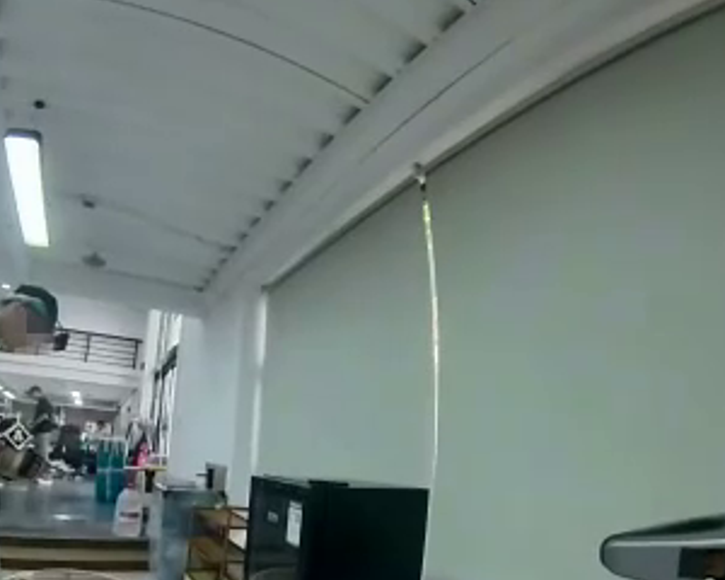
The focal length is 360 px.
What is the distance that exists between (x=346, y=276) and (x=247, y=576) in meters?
1.737

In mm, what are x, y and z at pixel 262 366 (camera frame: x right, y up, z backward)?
(-791, -589, -2829)

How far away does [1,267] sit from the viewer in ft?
8.275

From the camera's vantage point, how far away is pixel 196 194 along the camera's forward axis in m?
2.467

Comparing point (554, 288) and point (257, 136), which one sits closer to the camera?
point (554, 288)

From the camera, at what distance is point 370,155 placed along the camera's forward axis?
2.030 metres

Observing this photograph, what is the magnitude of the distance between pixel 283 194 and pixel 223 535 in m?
2.393

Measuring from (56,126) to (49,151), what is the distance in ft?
0.747

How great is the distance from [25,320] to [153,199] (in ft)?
5.714

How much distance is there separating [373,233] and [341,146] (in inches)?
20.22

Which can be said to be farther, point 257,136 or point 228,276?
point 228,276

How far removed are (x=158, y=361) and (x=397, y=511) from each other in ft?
15.084

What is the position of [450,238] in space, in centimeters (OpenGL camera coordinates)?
(39.2, 23.6, -175.1)

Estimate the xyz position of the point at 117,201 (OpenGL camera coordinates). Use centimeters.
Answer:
(-169.2, 75.4, -235.8)

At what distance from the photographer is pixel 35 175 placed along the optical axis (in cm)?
153.0

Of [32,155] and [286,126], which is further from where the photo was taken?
[286,126]

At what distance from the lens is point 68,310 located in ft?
13.085

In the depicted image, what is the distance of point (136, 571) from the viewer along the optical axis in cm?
199.0

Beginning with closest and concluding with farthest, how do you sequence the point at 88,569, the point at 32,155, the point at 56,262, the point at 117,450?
the point at 32,155 < the point at 88,569 < the point at 56,262 < the point at 117,450

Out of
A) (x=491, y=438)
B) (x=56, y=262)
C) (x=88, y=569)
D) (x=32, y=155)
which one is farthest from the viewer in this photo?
(x=56, y=262)

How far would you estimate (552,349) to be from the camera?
1.249 metres

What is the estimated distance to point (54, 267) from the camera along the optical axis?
2.845 m

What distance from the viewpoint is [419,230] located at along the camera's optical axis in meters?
1.915
